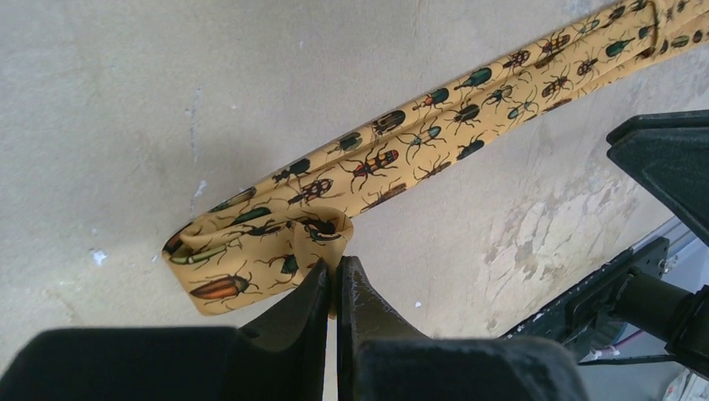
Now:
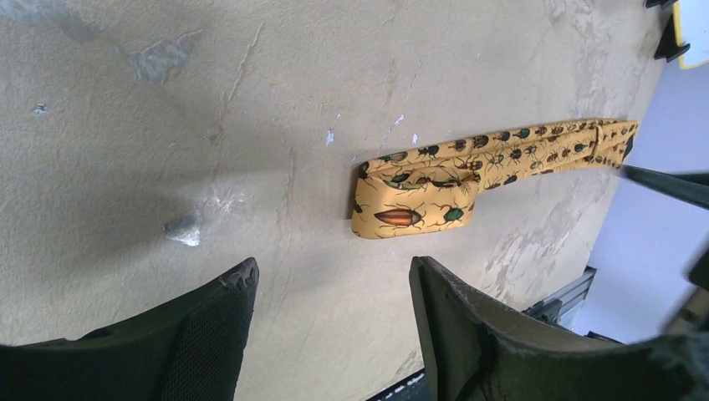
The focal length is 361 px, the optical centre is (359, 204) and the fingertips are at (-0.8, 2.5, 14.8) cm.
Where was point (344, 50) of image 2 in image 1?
[41, 165]
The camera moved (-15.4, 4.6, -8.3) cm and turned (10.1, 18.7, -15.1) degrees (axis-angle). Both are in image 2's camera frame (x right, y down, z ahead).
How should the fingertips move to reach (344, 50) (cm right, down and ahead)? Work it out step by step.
Match in image 1: (41, 165)
Lens distortion: small
Without the rotation = (41, 165) rotated by (-10.1, -18.7, 15.1) degrees = (-220, 88)
Shift in x = -220 - 344 = -564 px
Pixels from centre = -220 - 359 = -579 px
Depth = (focal length · move right - pixels from centre · move ahead) / shift = (361 · (-15.4) - (-579) · (-8.3)) / (-564) = (-5559.4 - 4805.7) / (-564) = -10365.1 / (-564) = 18.4 cm
Right of the camera = (x - centre x) · depth / focal length = (344 - 359) · 18.4 / 361 = -0.8 cm
Down from the camera = (y - centre y) · depth / focal length = (50 - 204) · 18.4 / 361 = -7.8 cm
From the fingertips = (right, down, depth) - fingertips = (-0.8, -7.8, 18.4) - (-0.8, 2.5, 14.8) = (0.0, -10.3, 3.6) cm
Between the fingers? no
